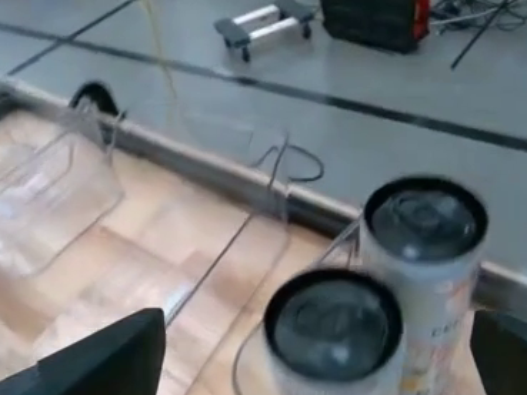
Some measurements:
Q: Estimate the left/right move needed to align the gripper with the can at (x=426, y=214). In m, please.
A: right 0.057
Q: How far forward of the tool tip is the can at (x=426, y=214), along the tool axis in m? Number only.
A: 0.108
